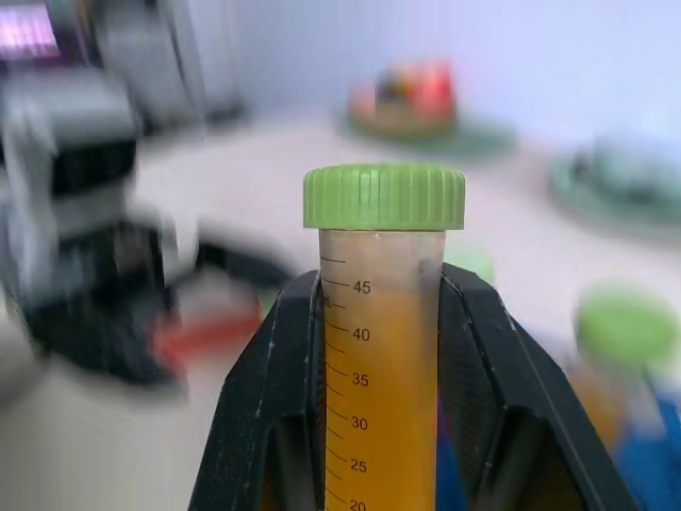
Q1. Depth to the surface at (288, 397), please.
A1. about 6.1 centimeters

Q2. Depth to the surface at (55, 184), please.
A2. about 16.6 centimeters

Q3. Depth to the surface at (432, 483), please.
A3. about 10.2 centimeters

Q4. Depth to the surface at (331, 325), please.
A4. about 9.1 centimeters

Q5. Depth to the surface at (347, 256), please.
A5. about 8.5 centimeters

